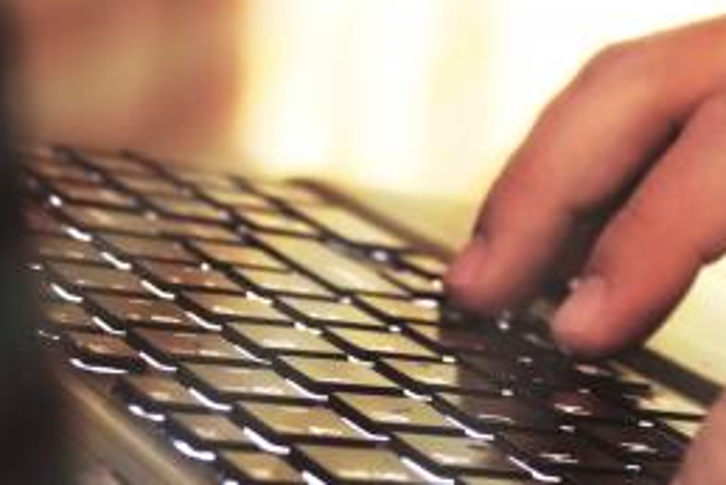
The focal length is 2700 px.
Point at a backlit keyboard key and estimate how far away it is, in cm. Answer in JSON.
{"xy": [363, 466], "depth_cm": 27.3}
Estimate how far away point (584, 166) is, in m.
0.369
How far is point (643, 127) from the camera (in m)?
0.370
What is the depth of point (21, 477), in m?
0.204
